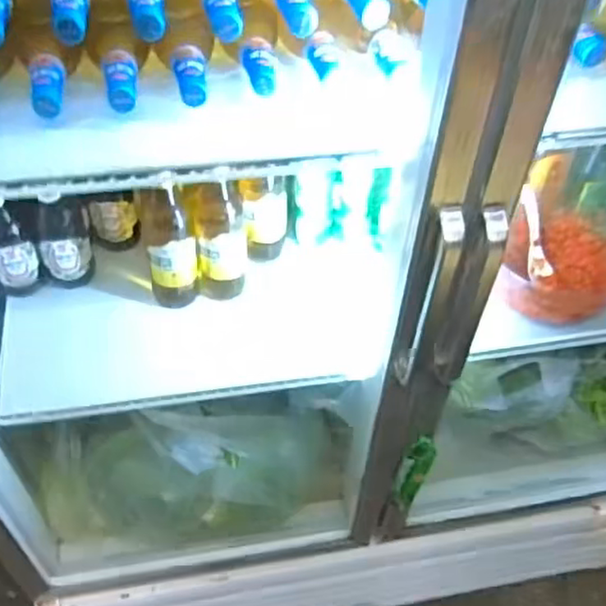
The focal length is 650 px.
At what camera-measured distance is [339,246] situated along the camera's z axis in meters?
1.107

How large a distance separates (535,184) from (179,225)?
537 millimetres

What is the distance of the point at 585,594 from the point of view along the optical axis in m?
1.369

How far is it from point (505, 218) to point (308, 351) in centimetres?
42.3

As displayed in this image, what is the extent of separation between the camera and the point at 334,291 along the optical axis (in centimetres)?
103.2

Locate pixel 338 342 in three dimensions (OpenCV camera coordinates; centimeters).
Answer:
(5.0, 6.7, 96.7)

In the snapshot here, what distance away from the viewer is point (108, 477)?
1.051 metres

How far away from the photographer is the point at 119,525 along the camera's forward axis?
3.468 feet

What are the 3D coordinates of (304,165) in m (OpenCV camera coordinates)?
(-0.002, -0.191, 1.003)

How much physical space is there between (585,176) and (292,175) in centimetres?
43.7

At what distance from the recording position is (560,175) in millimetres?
1027

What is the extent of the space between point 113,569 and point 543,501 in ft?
2.472

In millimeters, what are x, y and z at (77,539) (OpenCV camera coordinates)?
(-389, 409, 1058)

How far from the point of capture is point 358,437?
98.8cm

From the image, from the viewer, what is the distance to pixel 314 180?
101.4 centimetres

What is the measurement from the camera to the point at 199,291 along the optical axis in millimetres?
1019

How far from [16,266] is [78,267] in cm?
8.7
